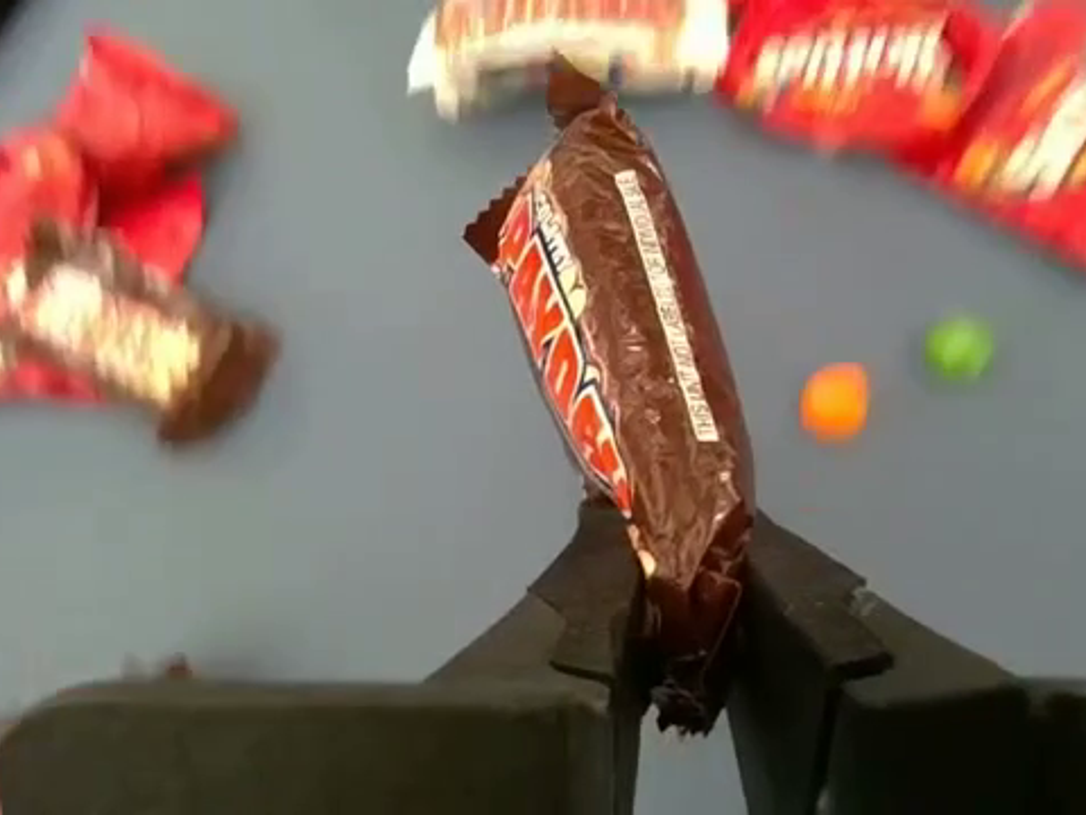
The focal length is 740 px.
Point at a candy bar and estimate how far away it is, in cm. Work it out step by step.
Position in the image: (582, 241)
Opposite edges: (558, 427), (726, 360)
Size in pixels = √((726 - 558)² + (427 - 360)²) = 181 px
True size ≈ 2.4 cm
Distance from the camera = focal length · true size / size in pixels = 740 · 2.4 / 181 = 9.8 cm
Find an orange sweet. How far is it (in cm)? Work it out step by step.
Position in the image: (838, 392)
Opposite edges: (834, 365), (834, 440)
Size in pixels = 440 - 365 = 75 px
True size ≈ 1.8 cm
Distance from the camera = focal length · true size / size in pixels = 740 · 1.8 / 75 = 17.8 cm
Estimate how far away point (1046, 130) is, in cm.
19.0
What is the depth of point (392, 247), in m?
0.221
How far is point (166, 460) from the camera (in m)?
0.200
